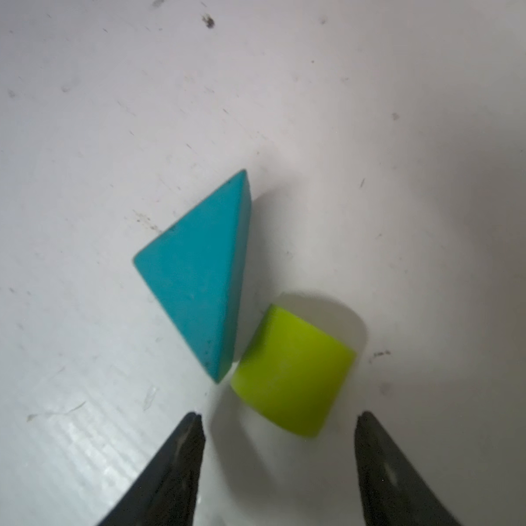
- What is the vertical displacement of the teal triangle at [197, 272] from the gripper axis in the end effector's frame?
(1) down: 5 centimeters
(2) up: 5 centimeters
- (2)
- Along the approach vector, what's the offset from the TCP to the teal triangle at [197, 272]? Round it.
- 1 centimeter
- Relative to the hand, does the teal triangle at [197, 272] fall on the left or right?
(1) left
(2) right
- (1)
